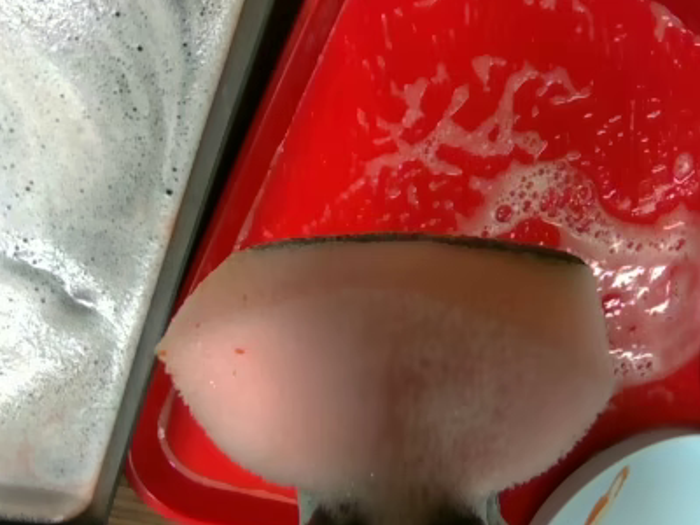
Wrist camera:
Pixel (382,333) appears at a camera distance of 7.3 cm.
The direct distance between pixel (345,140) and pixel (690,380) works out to 23.0 cm.
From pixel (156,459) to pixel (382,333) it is 21.5 cm.
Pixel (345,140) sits 21.7 cm from the camera.
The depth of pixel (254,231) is 22.5 cm.
